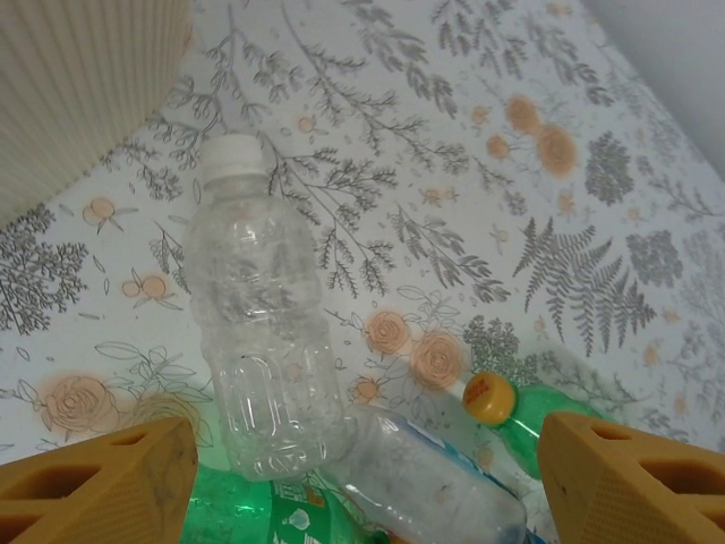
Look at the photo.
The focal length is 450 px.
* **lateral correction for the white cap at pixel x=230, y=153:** Left.
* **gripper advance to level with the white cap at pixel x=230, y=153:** 0.146 meters.
